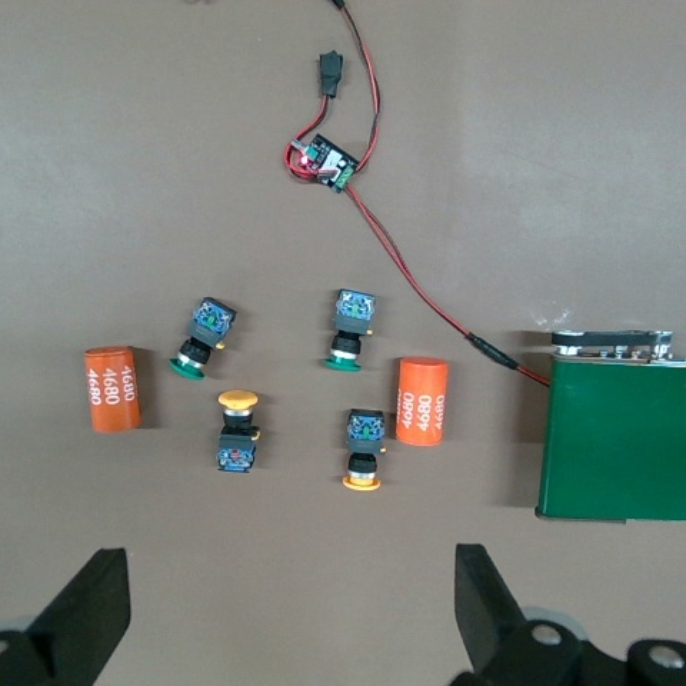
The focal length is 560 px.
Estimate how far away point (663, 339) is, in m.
0.522
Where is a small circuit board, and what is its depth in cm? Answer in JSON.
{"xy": [326, 157], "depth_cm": 52.4}
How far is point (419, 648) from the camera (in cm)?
62.3
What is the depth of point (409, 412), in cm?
53.7
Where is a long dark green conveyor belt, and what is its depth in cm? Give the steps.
Location: (669, 442)
Endpoints: (659, 519), (662, 331)
Apparent size = sqrt((662 - 659)**2 + (519 - 331)**2) = 188 px
Physical size ~ 17.6 cm
Depth = focal length * physical size / apparent size = 560 * 17.6 / 188 = 52.4 cm
